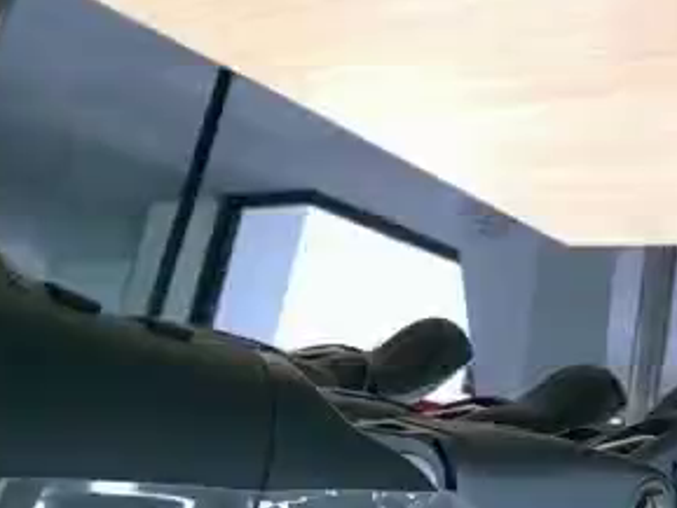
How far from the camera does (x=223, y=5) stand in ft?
1.557

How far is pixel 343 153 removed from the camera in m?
3.367

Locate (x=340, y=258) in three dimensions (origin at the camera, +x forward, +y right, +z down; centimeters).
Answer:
(391.1, 2.4, 1.4)

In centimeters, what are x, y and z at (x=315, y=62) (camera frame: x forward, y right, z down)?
(51.7, -1.0, -9.6)

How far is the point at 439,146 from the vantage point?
0.605m

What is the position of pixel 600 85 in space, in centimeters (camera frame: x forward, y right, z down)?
(46.4, 12.3, -7.9)

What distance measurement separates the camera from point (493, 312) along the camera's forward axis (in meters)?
1.568

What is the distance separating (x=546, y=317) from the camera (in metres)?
1.523

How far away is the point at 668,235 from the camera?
675 millimetres

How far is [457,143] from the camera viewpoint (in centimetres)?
59.1

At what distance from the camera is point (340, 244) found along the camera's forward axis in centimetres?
391.6

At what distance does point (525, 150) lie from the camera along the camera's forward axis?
22.73 inches
